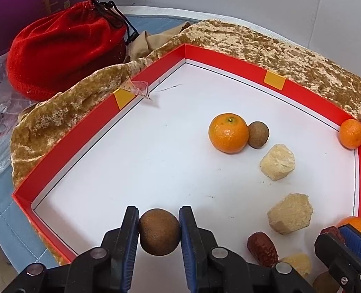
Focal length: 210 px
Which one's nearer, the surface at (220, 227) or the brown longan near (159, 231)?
In the comparison between the surface at (220, 227) and the brown longan near (159, 231), the closer to the camera is the brown longan near (159, 231).

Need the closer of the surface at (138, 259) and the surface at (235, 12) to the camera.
For the surface at (138, 259) versus the surface at (235, 12), closer to the camera is the surface at (138, 259).

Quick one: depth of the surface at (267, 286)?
The range from the camera to the surface at (267, 286) is 6.3 centimetres.

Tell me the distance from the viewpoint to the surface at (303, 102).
The surface at (303, 102) has a depth from the camera of 22.6 centimetres.

